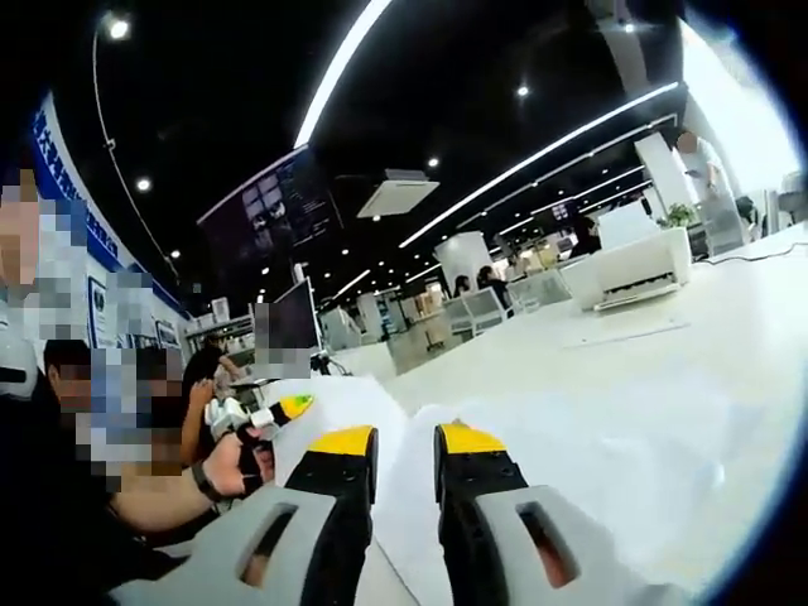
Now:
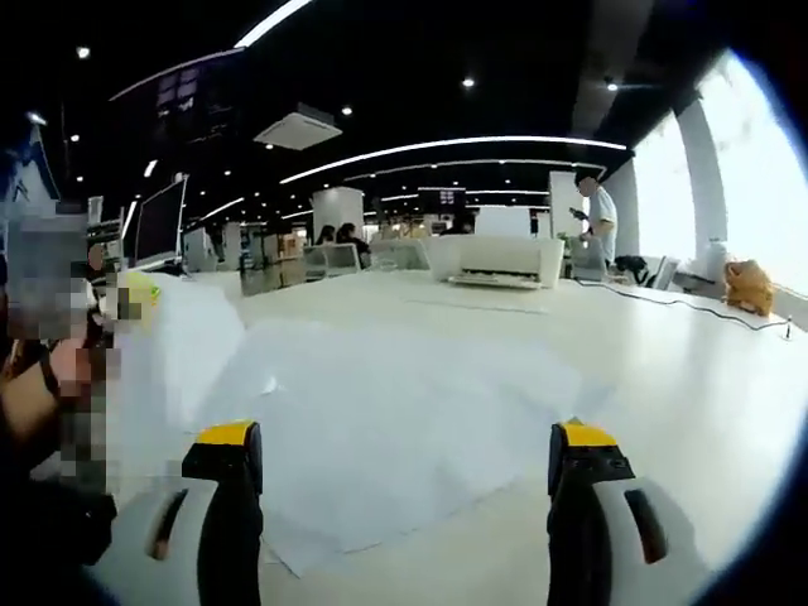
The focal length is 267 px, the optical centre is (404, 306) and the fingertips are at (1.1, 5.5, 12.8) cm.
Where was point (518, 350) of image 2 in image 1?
[673, 385]
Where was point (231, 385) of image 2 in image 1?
[406, 485]
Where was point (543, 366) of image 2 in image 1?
[697, 399]
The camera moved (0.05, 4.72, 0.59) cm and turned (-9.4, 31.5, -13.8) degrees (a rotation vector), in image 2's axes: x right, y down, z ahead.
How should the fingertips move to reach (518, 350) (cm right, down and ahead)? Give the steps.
Same point in image 1: (673, 385)
Lens distortion: too large to triangulate
Depth by eye ≈ 29.3 cm
Right of the camera ≈ 13.4 cm
Down from the camera ≈ 5.2 cm
Offset = (right, down, depth) - fingertips = (13.4, 5.2, 29.3) - (1.1, 5.5, 12.8) = (12.3, -0.3, 16.5) cm
Between the fingers? no
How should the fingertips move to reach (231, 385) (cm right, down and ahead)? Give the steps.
Same point in image 1: (406, 485)
Lens distortion: too large to triangulate
Depth by eye ≈ 20.8 cm
Right of the camera ≈ -16.6 cm
Down from the camera ≈ 7.6 cm
Offset = (right, down, depth) - fingertips = (-16.6, 7.6, 20.8) - (1.1, 5.5, 12.8) = (-17.7, 2.1, 8.0) cm
Between the fingers? no
